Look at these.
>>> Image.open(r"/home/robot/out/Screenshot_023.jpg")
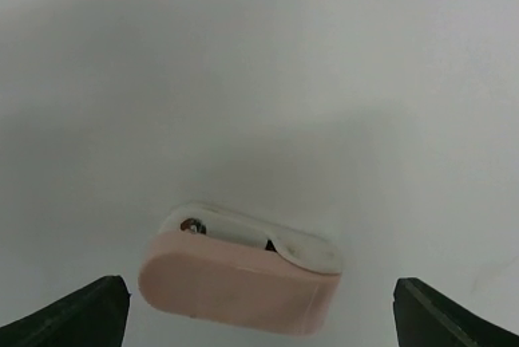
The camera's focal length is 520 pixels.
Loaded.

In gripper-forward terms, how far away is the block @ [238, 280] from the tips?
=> 0.008 metres.
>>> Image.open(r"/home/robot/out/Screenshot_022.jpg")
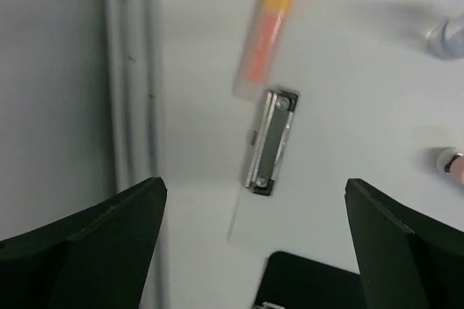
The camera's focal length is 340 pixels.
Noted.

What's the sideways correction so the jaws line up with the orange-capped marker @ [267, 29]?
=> 0.006 metres right.
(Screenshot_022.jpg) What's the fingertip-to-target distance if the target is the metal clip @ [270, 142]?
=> 0.151 metres.
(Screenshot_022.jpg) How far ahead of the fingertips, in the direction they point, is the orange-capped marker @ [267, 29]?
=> 0.171 metres.
